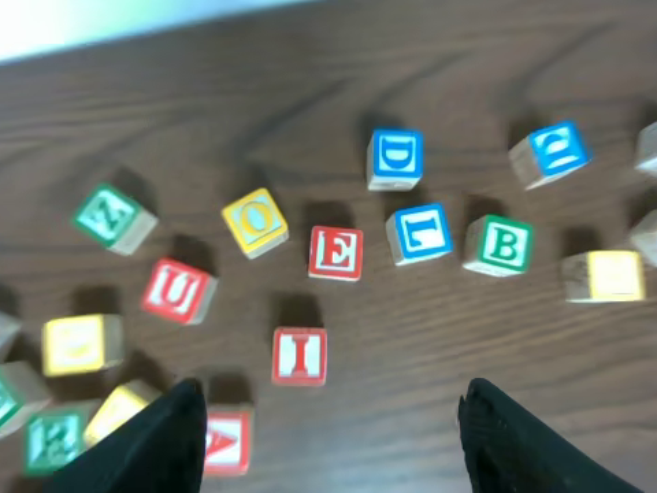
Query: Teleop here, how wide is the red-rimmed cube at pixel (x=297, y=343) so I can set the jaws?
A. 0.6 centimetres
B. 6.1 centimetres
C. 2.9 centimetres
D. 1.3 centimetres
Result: C
